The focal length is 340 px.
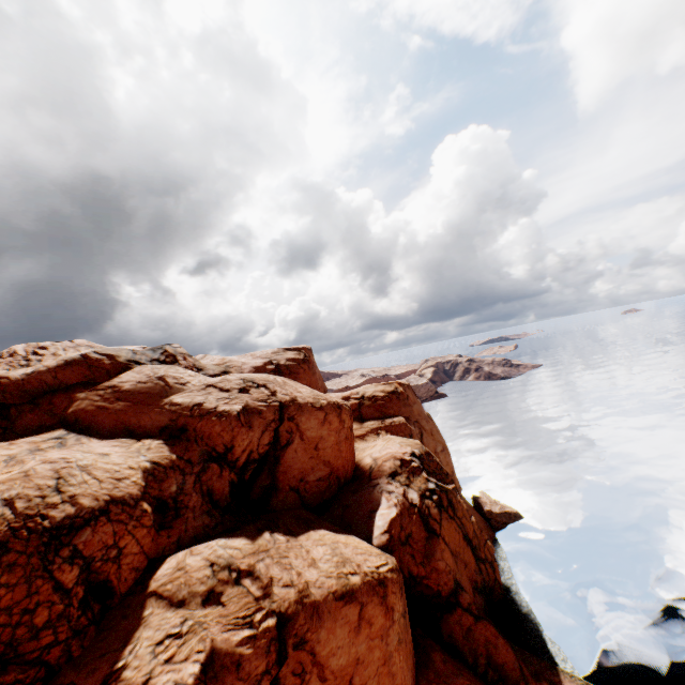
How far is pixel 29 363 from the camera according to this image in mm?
31391

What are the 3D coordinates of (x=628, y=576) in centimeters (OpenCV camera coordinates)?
(2722, 2223, 3256)

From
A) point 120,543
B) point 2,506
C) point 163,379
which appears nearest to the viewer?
point 2,506

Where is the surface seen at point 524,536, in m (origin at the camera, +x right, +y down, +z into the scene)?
(22.00, 23.41, 41.28)

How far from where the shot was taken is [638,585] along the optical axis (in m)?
31.3

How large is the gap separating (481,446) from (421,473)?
155ft

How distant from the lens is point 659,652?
25.4 metres

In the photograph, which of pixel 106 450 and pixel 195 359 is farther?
pixel 195 359

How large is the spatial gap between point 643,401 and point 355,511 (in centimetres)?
8285

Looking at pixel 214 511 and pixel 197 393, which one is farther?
pixel 197 393

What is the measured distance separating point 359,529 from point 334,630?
353 inches

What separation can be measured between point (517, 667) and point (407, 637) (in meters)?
9.78

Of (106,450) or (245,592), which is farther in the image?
(106,450)

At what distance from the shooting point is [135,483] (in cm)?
1931

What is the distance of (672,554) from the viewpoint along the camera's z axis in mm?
33906

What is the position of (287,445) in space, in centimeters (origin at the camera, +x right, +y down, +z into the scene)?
(-479, 898, 2977)

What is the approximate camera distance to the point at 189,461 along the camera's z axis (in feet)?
79.2

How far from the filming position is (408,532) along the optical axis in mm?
26125

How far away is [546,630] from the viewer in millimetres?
29016

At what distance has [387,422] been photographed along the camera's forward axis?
48562 mm

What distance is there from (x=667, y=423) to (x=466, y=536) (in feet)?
195

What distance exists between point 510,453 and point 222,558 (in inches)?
2438

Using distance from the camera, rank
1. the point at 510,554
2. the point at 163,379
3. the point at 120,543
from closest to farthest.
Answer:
the point at 120,543 → the point at 163,379 → the point at 510,554
